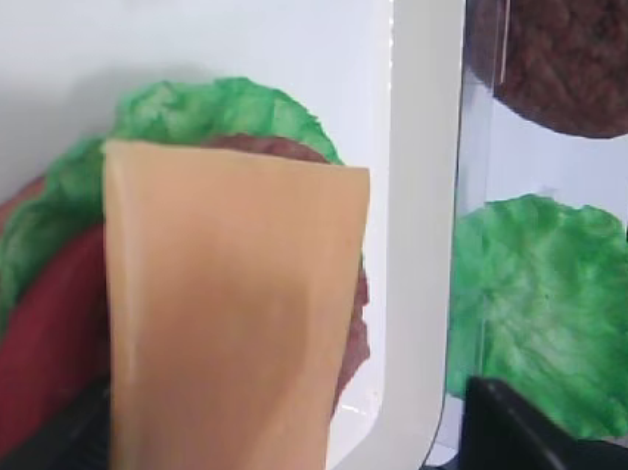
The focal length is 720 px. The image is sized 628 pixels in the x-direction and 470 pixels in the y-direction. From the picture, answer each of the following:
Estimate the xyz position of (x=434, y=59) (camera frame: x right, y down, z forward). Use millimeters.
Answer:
(42, -62, 257)

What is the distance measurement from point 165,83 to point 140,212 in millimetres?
52

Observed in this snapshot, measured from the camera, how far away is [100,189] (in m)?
0.136

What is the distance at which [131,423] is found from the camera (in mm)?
108

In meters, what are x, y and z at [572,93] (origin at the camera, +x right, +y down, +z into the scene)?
(0.099, -0.054, 0.281)

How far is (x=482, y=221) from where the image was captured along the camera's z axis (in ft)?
1.047

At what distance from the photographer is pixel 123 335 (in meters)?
0.106

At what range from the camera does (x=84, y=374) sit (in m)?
0.126

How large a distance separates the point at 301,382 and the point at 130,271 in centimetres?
6.3

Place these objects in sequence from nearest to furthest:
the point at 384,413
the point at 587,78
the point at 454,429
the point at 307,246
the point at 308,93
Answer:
the point at 307,246
the point at 308,93
the point at 587,78
the point at 384,413
the point at 454,429

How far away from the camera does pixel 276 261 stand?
0.458 feet

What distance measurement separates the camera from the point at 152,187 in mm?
106

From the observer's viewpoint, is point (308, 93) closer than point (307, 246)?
No

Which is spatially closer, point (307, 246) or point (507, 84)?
point (307, 246)

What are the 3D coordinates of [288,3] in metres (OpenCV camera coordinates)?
(-0.008, -0.068, 0.212)

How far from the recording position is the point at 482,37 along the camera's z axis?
26.5 centimetres

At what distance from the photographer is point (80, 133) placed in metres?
0.163

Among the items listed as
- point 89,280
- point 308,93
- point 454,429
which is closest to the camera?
point 89,280

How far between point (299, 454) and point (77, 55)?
102mm

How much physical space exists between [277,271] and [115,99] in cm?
6.3

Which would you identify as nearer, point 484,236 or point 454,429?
point 484,236

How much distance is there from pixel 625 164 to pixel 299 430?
0.522m

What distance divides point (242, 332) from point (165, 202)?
0.033m
